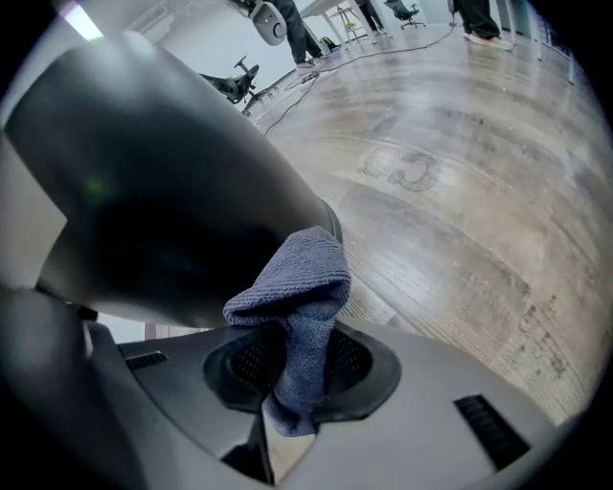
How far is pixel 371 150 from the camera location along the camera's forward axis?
19.8 cm

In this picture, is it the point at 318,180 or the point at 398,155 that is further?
the point at 318,180

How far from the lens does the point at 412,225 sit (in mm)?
135

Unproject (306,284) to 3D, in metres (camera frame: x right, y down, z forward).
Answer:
(0.001, 0.020, 0.068)

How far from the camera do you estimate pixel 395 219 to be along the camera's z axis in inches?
5.84

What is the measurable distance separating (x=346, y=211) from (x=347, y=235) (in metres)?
0.037

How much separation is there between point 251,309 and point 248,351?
0.072ft

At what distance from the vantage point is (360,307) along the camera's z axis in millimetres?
141

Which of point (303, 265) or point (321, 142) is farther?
point (321, 142)

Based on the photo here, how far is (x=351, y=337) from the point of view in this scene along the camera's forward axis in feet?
0.222

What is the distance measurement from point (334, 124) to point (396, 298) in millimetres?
371

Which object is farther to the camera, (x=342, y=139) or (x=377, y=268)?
(x=342, y=139)

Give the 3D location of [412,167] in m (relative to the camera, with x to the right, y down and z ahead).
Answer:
(0.142, -0.101, 0.151)

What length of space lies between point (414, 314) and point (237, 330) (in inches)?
5.83

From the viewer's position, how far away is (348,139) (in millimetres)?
237

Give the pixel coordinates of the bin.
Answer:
(162, 191)

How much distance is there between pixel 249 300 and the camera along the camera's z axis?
70 mm

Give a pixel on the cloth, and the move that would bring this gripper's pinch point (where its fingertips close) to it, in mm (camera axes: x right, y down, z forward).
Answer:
(300, 282), offset (5, -34, -38)

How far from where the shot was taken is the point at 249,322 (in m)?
0.076
